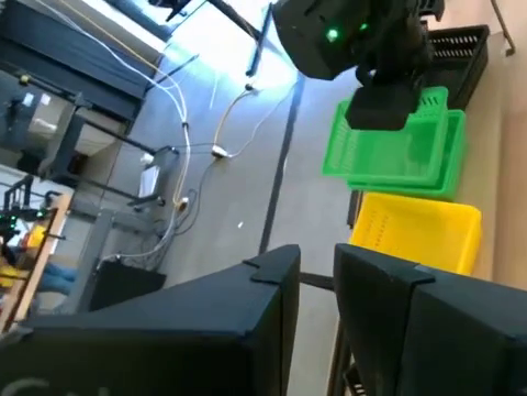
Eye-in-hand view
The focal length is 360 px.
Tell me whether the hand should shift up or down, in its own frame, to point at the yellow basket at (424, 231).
down
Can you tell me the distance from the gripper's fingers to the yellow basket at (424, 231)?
0.439 metres
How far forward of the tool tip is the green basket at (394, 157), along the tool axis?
0.412 metres
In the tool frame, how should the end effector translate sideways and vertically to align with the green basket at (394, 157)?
right by 0.150 metres and down by 0.061 metres
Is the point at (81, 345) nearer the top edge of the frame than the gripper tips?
no
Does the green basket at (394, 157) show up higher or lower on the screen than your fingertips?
higher
